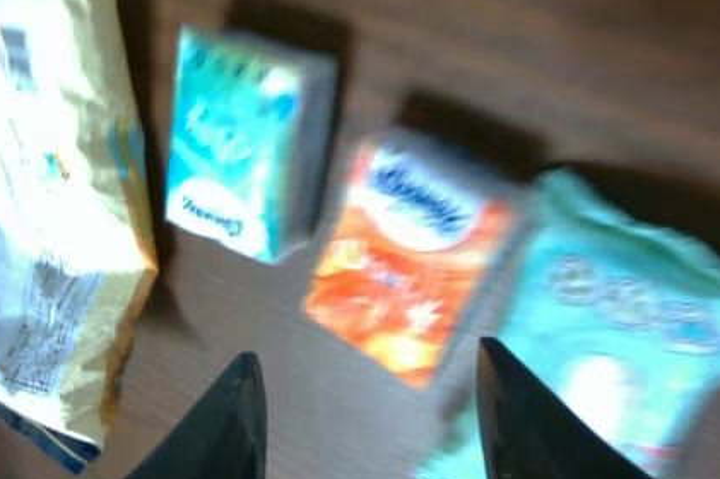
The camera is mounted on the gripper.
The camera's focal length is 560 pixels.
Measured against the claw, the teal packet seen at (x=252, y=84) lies left.
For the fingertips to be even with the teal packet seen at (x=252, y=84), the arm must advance 103 millimeters.
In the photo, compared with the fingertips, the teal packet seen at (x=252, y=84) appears higher.
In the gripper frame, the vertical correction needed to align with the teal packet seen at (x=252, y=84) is 28 millimeters up.
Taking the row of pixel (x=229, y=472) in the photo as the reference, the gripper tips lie above it.
